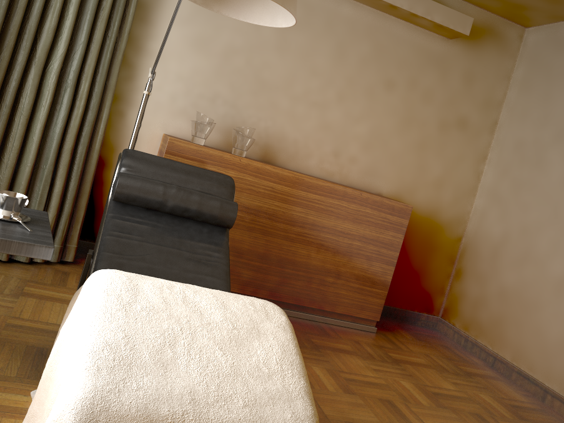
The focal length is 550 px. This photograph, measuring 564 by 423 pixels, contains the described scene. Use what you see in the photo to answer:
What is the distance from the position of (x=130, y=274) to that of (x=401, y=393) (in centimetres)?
173

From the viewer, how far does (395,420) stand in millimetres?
2489

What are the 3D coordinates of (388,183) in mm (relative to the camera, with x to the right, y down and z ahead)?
(799, -211, 4113)

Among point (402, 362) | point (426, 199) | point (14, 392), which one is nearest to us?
point (14, 392)

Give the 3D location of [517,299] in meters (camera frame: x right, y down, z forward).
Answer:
(1.58, 0.59, 3.73)

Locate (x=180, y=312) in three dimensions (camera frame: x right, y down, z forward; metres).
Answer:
(-0.28, 0.27, 1.53)

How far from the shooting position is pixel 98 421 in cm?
119

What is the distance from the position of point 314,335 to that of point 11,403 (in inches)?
74.4

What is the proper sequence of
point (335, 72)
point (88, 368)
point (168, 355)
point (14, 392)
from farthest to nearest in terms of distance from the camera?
point (335, 72), point (14, 392), point (168, 355), point (88, 368)

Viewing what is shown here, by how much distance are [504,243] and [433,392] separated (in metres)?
1.44

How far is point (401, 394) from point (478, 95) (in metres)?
2.45

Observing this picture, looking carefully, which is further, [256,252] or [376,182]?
[376,182]

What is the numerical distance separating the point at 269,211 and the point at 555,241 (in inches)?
72.4

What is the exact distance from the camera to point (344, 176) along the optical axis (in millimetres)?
4001

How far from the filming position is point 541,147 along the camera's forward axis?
382cm

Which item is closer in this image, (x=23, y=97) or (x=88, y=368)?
(x=88, y=368)

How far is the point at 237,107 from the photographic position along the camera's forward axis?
3.69 m

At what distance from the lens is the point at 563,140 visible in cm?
364

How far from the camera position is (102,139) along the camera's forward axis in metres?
3.26

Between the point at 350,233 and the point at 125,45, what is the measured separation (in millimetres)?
1813

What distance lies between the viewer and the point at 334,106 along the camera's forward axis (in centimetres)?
388

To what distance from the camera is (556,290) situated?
3.45 m
